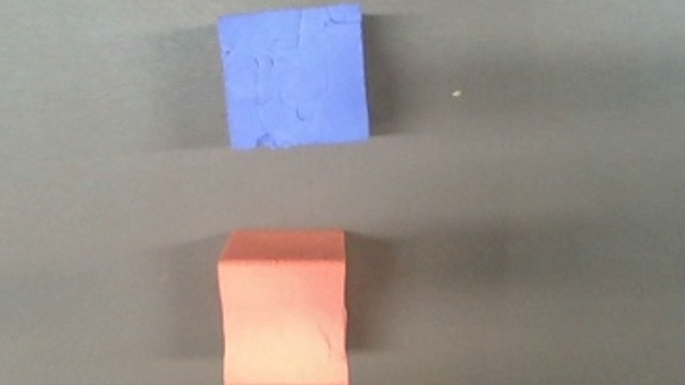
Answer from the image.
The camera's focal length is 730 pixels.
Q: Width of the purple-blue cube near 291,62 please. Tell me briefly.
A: Roughly 6.0 centimeters.
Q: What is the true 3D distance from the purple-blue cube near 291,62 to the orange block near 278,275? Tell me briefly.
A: Around 9.7 centimeters, point to point.
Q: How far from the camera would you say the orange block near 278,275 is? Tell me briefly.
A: Estimated at 33.9 centimeters.
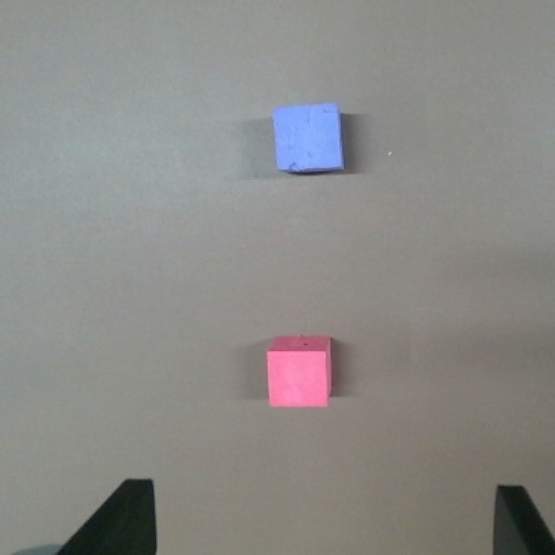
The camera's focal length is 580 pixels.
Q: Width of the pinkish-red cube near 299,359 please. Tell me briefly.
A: Roughly 6.4 centimeters.
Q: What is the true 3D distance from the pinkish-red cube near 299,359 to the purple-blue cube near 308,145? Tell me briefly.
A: Around 21.0 centimeters, point to point.
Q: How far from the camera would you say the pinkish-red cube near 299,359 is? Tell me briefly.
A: Estimated at 58.3 centimeters.
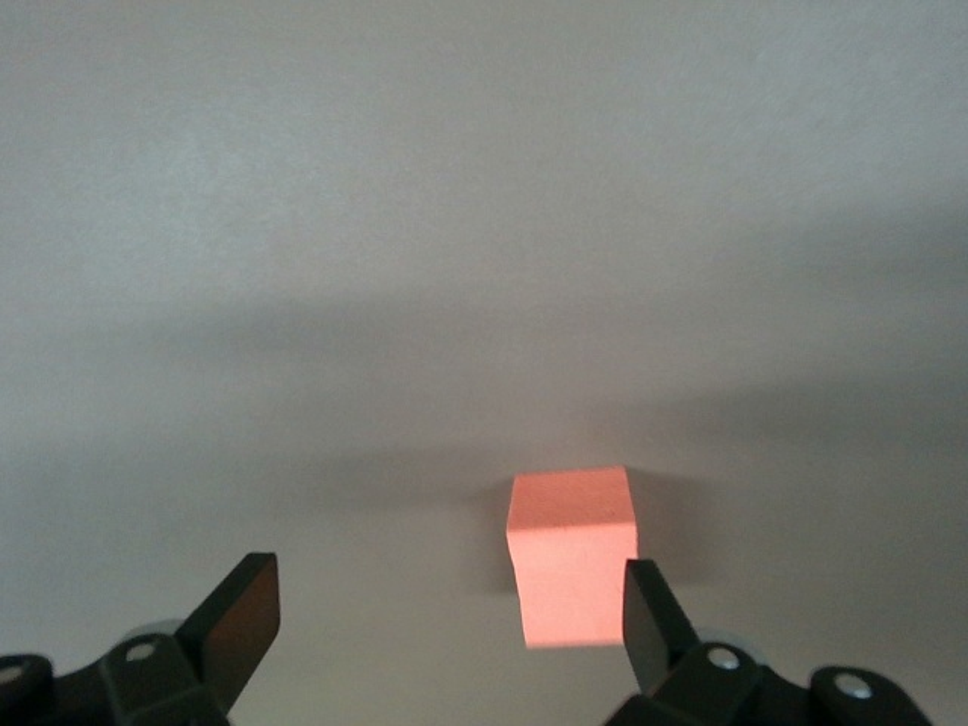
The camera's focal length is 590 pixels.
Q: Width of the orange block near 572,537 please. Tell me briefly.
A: Roughly 5.5 centimeters.
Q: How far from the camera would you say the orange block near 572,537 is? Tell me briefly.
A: Estimated at 25.7 centimeters.
